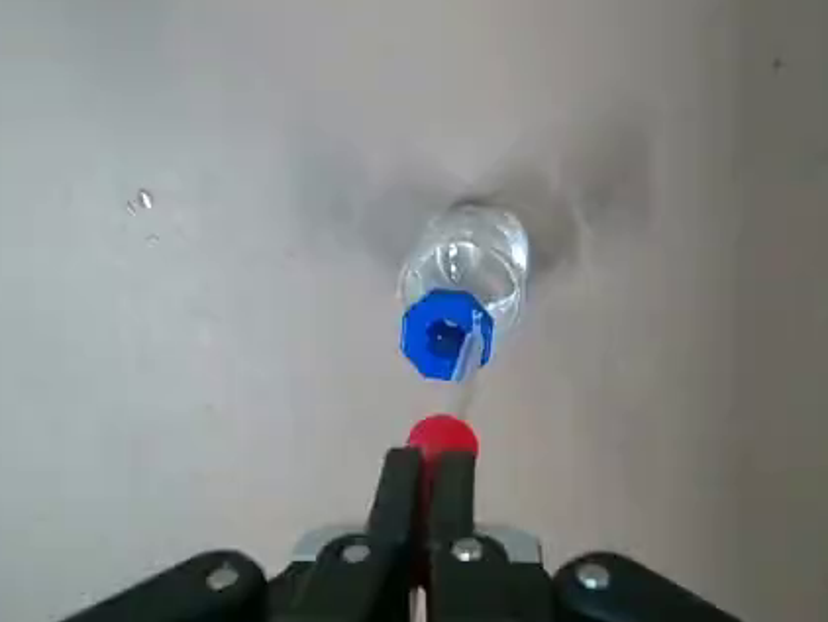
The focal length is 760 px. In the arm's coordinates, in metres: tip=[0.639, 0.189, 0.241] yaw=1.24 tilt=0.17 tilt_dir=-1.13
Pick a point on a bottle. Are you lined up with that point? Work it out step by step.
Bottle: at (462, 279)
Spot straight below the gripper: (511, 238)
Gap right in the image ≈ -0.016 m
Gap up in the image ≈ -0.005 m
Image right, in the arm's axes = (cos(yaw), sin(yaw)) = (cos(1.24), sin(1.24)) = (0.325, 0.946)
Image up, in the arm's axes = (-sin(yaw), cos(yaw)) = (-0.946, 0.325)
Move = gap right · image right + gap up · image up = -0.016 · (0.325, 0.946) + (-0.005) · (-0.946, 0.325) = (0.000, -0.017) m
Target = tip + move = (0.639, 0.189) + (0.000, -0.017) = (0.639, 0.172) m
Distance to move = √(0.000² + (-0.017)²) = 0.017 m
Lined up (within 0.02 m)? 0.017 < 0.02, so yes
